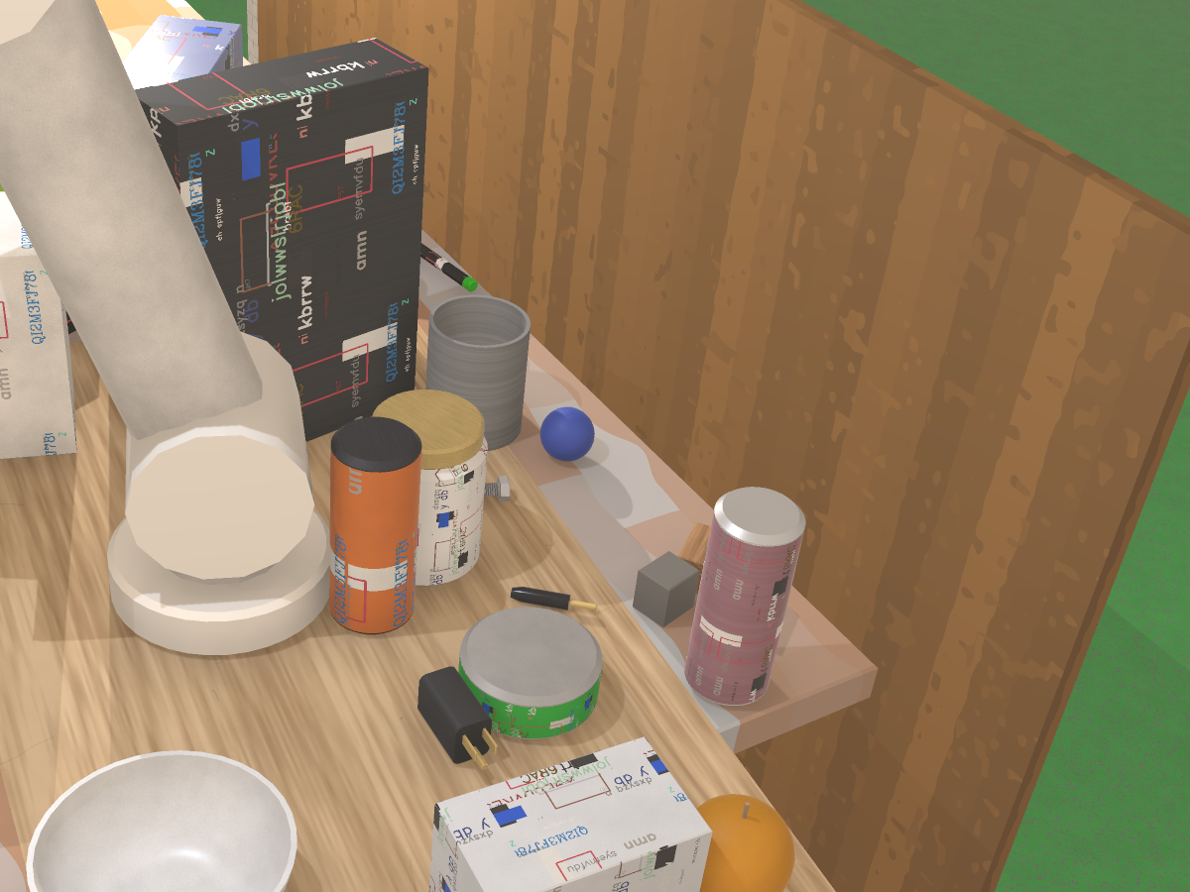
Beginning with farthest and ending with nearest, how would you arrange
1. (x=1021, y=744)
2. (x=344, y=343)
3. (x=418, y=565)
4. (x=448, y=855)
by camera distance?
(x=1021, y=744), (x=344, y=343), (x=418, y=565), (x=448, y=855)

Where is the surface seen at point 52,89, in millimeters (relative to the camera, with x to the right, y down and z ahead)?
(-260, -170, 748)

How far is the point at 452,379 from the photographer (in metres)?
1.110

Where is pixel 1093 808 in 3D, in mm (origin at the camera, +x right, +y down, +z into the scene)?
(700, 509, 2199)

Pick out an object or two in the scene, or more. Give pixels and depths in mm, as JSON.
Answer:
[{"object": "plug", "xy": [547, 599], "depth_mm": 1006}, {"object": "ball", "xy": [567, 434], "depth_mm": 1119}]

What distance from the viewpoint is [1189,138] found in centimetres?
426.9

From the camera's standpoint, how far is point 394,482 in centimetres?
90.4

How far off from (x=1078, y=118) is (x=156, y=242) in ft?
12.802

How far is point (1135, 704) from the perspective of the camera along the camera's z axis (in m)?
2.385

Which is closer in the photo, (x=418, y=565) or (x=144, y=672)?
(x=144, y=672)

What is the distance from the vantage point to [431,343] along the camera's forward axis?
1.112 meters

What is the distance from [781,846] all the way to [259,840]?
0.270 metres

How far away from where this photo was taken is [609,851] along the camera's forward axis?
75.7 cm

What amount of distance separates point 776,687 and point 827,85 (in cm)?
48.3

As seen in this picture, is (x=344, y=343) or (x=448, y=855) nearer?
(x=448, y=855)

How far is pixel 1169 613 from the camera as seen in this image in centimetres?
257.2

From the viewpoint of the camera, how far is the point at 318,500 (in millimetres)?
1078

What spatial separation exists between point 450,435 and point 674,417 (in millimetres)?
549
